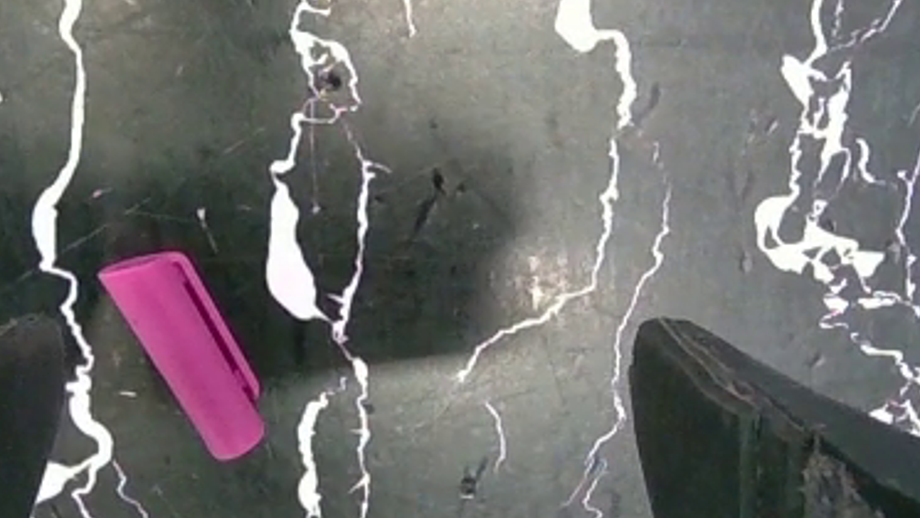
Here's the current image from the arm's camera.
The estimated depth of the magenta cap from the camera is 17.4 cm.
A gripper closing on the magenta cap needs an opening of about 1.4 cm.
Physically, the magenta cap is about 4.1 cm in length.
